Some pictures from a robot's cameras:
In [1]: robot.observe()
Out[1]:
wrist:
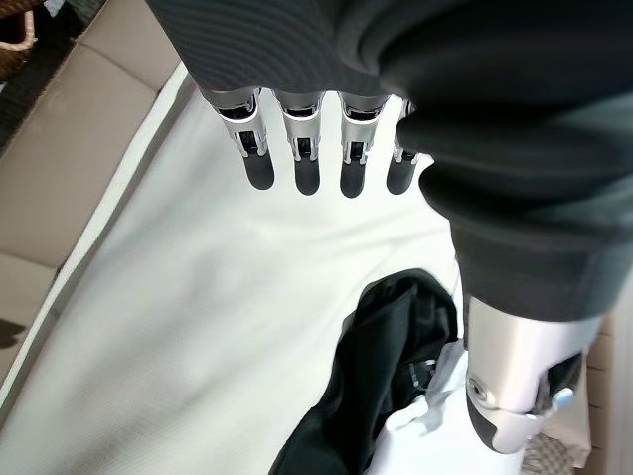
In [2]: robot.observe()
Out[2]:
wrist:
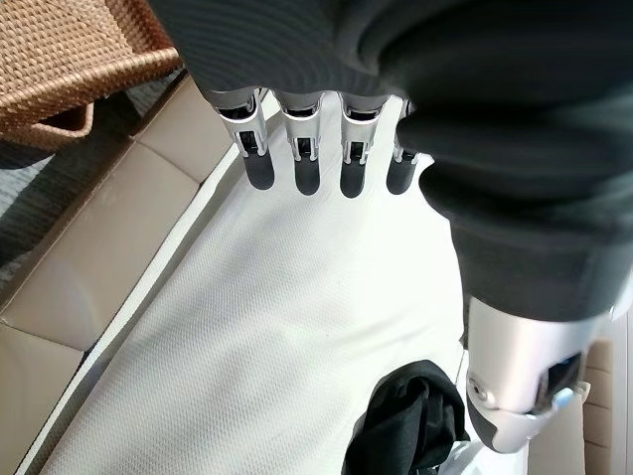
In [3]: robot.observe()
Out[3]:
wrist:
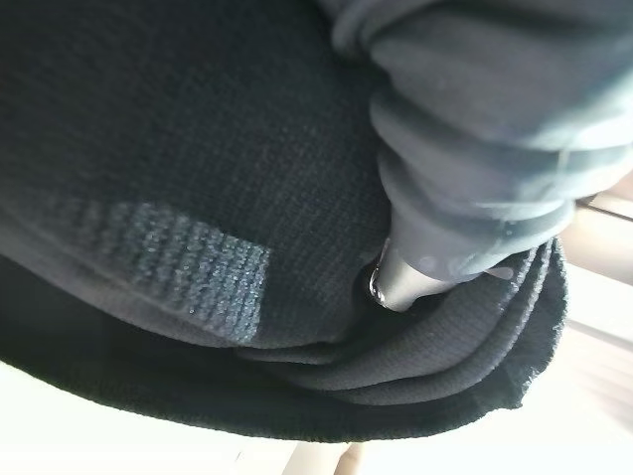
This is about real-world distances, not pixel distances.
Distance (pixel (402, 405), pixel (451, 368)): 2.2cm.
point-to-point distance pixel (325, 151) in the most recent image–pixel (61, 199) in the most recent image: 4.8cm.
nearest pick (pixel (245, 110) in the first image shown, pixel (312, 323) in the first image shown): Pixel (245, 110) in the first image shown.
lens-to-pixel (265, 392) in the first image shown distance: 22.1cm.
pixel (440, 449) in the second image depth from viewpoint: 29.6cm.
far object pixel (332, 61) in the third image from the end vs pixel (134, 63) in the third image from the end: Pixel (134, 63) in the third image from the end.
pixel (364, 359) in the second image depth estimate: 27.9cm.
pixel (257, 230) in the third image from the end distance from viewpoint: 24.2cm.
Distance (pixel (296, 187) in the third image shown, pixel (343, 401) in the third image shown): 6.9cm.
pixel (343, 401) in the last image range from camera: 9.2cm.
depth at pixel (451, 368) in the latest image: 7.7cm.
